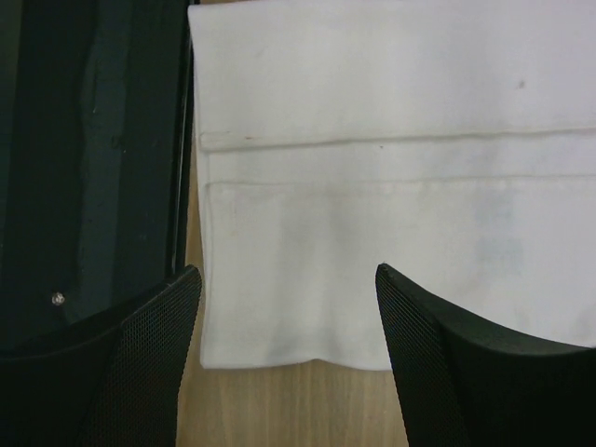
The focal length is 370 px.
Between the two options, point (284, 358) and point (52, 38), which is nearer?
point (284, 358)

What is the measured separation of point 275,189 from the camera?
0.841 ft

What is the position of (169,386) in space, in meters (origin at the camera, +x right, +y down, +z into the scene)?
(-0.041, 0.050, 0.113)

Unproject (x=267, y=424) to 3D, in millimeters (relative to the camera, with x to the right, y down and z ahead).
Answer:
(-23, 137, 251)

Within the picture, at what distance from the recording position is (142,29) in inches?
10.63

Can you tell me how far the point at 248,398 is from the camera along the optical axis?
0.252 m

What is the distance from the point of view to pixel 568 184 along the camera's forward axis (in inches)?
9.52

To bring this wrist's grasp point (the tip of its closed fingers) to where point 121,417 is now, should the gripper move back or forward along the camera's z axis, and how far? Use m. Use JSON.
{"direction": "back", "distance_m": 0.064}

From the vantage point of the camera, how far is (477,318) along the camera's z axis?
0.091 meters

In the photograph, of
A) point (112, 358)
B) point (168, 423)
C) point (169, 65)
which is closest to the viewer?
point (112, 358)

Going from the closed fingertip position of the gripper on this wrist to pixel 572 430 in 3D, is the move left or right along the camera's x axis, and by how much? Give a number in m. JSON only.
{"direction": "right", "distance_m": 0.041}

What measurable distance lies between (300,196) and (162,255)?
0.107 meters

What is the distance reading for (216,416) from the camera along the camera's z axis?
253 millimetres

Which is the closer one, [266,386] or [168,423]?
[168,423]

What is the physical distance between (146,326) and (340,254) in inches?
6.65

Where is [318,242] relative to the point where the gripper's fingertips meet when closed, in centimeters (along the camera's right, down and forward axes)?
(1.8, -0.8, 10.4)

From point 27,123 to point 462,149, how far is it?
31.7 cm

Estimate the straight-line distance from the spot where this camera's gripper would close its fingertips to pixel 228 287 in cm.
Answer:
11.8

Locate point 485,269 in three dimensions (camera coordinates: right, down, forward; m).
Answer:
(0.124, 0.030, 0.244)

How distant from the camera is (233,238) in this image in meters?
0.257

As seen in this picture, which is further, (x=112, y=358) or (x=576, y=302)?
(x=576, y=302)

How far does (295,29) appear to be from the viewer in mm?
261

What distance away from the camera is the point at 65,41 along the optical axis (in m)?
0.273

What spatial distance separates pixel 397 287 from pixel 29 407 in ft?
0.316

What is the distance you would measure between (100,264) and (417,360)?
0.242m

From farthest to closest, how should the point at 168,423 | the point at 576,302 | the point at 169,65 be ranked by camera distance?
1. the point at 169,65
2. the point at 576,302
3. the point at 168,423

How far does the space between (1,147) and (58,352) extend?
28.5cm
